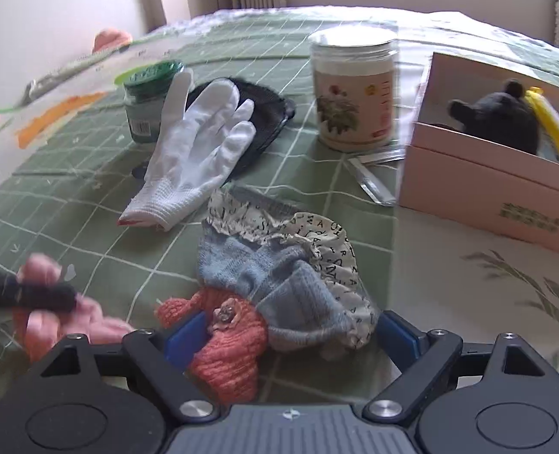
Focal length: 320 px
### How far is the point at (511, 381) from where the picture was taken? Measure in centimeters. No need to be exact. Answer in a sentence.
The point at (511, 381) has a depth from the camera of 5 centimeters.

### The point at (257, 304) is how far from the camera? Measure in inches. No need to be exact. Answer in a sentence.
Relative to the camera, the point at (257, 304) sits at a depth of 5 inches.

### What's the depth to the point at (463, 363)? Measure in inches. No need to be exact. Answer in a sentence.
From the lens, the point at (463, 363) is about 3 inches away.

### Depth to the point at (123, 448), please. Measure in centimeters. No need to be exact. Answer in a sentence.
From the lens, the point at (123, 448) is about 4 centimeters away.

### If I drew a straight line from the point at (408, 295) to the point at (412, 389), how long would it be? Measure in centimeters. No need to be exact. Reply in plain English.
Straight-line distance, the point at (408, 295) to the point at (412, 389): 12 centimeters.

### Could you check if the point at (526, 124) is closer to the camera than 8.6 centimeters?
no

